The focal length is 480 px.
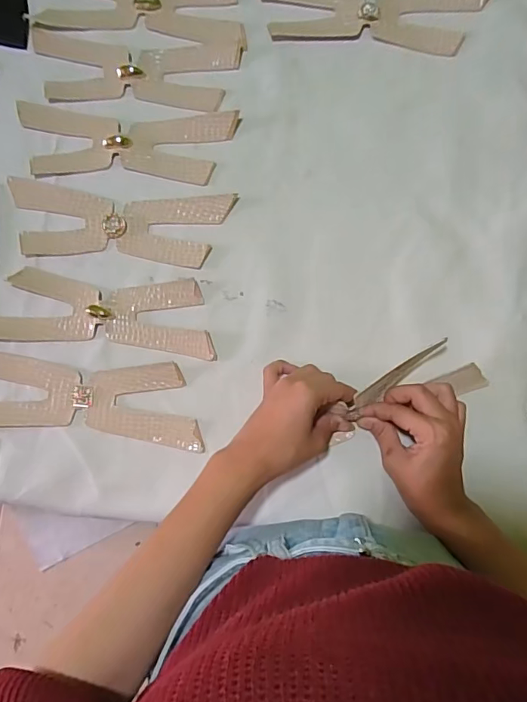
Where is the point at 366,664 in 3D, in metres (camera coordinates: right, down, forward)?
(0.035, 0.108, 0.164)

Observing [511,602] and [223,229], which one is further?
[223,229]

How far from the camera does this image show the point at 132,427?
464 mm

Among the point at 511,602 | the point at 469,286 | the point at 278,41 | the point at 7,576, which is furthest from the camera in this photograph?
the point at 7,576

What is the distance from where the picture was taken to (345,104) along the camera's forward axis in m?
0.488

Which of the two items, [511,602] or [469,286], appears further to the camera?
[469,286]

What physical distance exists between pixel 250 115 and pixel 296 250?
0.153 metres

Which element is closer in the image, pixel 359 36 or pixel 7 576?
pixel 359 36

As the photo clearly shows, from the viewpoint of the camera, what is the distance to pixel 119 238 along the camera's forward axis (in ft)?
1.606

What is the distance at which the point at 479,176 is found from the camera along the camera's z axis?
464mm

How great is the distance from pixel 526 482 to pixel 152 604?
329 mm

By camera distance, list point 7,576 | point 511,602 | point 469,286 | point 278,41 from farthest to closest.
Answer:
1. point 7,576
2. point 278,41
3. point 469,286
4. point 511,602

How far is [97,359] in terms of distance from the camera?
0.477 metres

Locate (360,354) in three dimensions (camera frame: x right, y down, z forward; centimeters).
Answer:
(9.4, 0.3, 46.1)

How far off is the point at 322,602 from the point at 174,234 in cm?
38.0

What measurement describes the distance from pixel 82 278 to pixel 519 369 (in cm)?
43.1

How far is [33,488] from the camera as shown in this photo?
18.22 inches

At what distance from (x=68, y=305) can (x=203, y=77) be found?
280 millimetres

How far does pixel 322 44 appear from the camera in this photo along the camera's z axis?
49.9 centimetres

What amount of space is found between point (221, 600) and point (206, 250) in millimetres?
332

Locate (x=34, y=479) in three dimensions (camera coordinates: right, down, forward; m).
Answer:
(-0.223, 0.125, 0.464)

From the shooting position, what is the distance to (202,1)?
0.518 m

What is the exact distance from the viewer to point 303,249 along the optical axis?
47.2 centimetres
